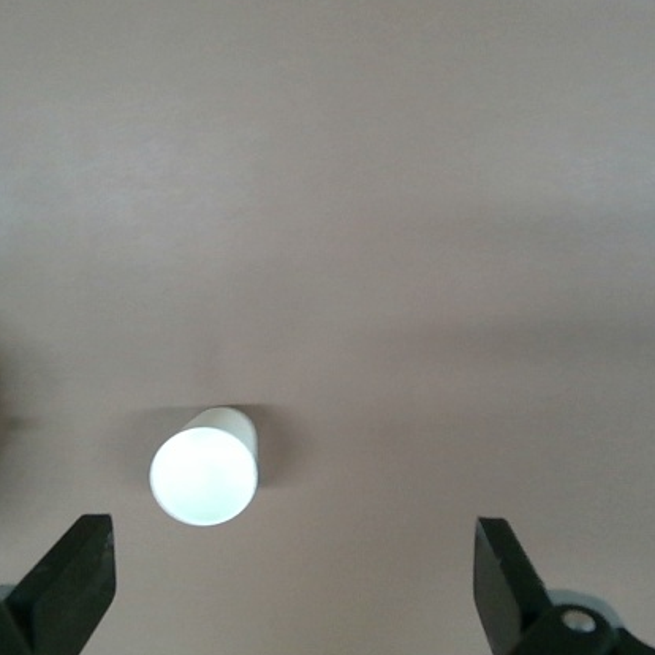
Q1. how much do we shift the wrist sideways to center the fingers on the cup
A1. Left by 8.3 cm

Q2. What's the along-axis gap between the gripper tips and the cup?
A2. 28.0 cm

